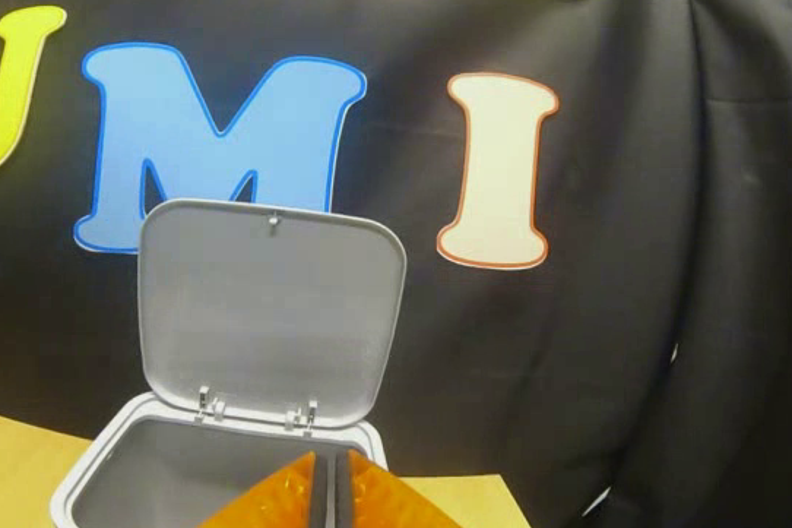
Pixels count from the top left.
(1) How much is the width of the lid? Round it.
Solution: 19 cm.
